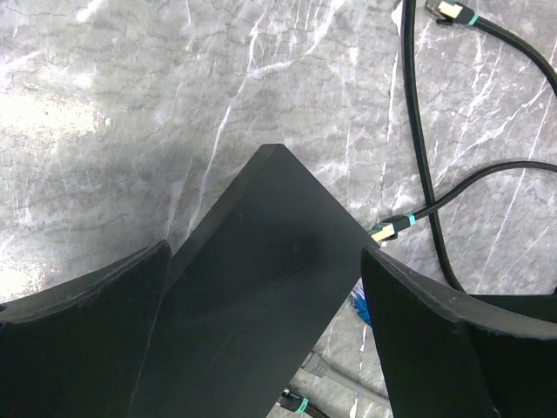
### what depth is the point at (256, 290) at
18 cm.

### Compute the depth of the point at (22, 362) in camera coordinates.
6 cm.

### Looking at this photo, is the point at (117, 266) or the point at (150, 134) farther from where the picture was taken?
The point at (150, 134).

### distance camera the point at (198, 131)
18 cm.

